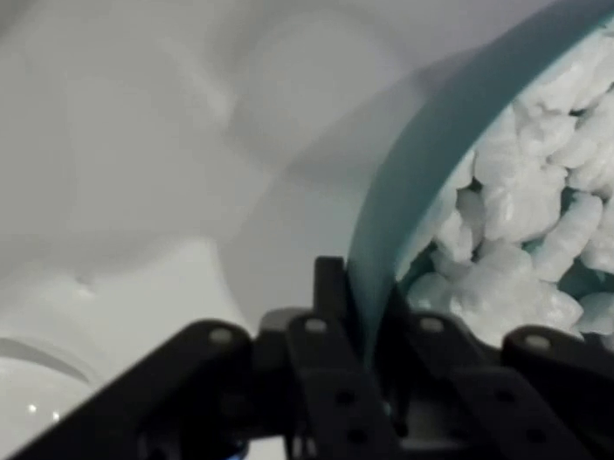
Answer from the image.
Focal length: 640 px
Estimate the distance that separates the spot at (392,285) and the spot at (301,293).
A: 31.7 centimeters B: 5.4 centimeters C: 17.6 centimeters D: 9.7 centimeters
D
Estimate the distance that separates the spot at (582,297) and the spot at (351,52).
A: 42.5 centimeters B: 84.5 centimeters C: 10.7 centimeters D: 21.3 centimeters
C
Estimate the distance that separates the spot at (231,116) and the spot at (473,379).
A: 12.5 centimeters B: 45.2 centimeters C: 19.1 centimeters D: 29.4 centimeters
A
